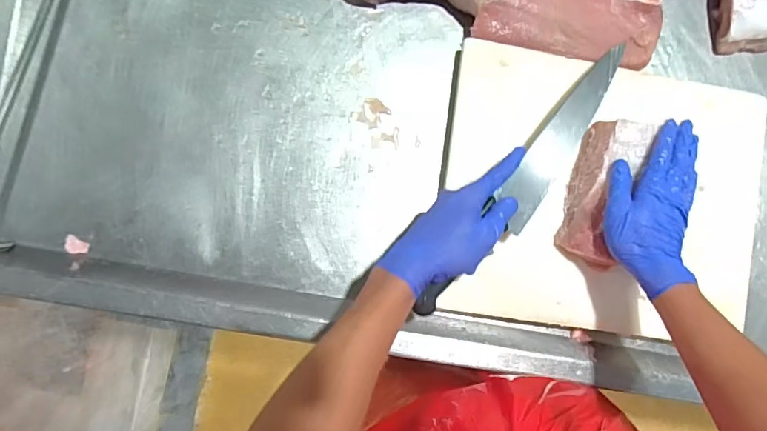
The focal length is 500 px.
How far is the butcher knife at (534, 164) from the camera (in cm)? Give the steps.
Edge pixels: (617, 45), (432, 312)
True span parallel to the image plane ~ 34.5 cm
Span in pixels = sqrt((617 - 432)**2 + (312 - 45)**2) = 325 px
Depth = focal length * true span / span in pixels = 500 * 34.5 / 325 = 53.1 cm
